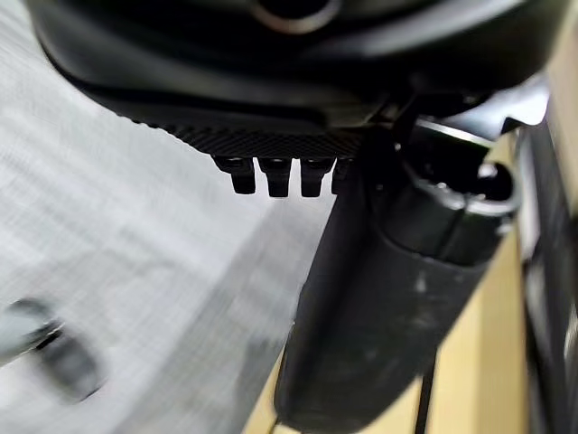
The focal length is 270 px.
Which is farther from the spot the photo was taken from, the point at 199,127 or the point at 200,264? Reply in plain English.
The point at 200,264 is further.

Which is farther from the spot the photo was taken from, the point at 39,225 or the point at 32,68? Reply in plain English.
The point at 32,68 is further.

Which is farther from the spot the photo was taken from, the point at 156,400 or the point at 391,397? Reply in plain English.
The point at 156,400 is further.

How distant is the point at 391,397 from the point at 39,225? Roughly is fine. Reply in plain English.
Roughly 29 inches in a straight line.

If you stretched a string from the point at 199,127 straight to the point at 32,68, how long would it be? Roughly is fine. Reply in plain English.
Straight line: 38 inches.

